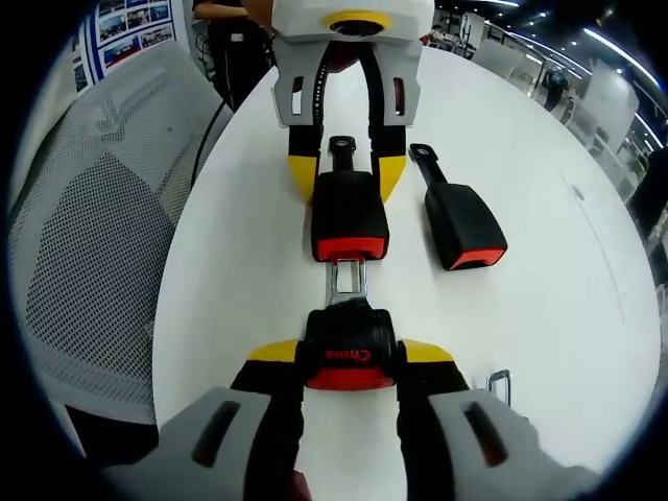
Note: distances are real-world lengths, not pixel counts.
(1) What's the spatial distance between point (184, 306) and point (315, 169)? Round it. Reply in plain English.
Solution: 15 centimeters
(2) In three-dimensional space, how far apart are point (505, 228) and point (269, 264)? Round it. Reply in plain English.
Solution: About 22 centimeters.
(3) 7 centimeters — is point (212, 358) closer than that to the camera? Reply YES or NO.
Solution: NO
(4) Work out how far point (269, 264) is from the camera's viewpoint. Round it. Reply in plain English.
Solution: I'd estimate 16 centimeters.
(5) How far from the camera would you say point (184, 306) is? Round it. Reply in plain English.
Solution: Maybe 14 centimeters.
